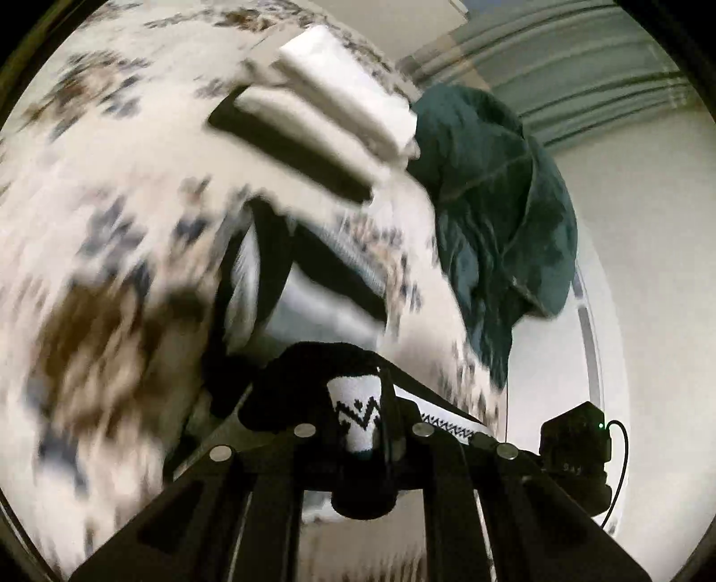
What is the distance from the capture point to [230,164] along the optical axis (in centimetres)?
28.8

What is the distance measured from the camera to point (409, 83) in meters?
0.983

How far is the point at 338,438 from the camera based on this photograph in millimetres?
76

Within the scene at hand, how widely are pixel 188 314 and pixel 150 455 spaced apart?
13.6cm

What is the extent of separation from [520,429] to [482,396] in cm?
28.7

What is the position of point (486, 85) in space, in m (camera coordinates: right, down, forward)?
(0.633, -1.095, 0.920)

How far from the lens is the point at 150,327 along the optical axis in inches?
7.33

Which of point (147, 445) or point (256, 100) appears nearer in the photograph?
point (147, 445)

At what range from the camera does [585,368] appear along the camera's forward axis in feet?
2.116

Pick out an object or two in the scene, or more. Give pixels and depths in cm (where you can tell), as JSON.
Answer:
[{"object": "dark green garment", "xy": [492, 215], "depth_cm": 64.5}, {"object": "patterned bed cover", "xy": [90, 215]}]

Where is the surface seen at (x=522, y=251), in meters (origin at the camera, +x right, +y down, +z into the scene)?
(0.457, -0.147, 0.657)

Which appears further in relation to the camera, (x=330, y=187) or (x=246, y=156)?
(x=330, y=187)

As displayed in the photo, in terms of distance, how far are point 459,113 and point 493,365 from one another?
73.8cm

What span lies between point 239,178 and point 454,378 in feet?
1.703

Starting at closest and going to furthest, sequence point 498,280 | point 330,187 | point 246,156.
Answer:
point 246,156 < point 330,187 < point 498,280

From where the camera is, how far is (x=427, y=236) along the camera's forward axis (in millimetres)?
593

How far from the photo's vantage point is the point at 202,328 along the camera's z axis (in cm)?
22.4

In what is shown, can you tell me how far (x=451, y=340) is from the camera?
1.803 ft
